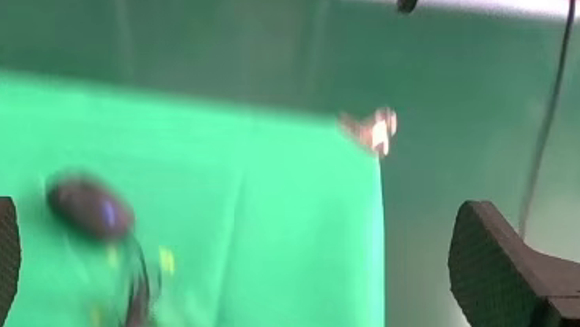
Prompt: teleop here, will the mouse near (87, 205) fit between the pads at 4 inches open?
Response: Yes

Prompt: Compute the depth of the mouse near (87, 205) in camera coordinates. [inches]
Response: 26.3 inches

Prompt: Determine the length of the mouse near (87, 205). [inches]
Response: 3.6 inches

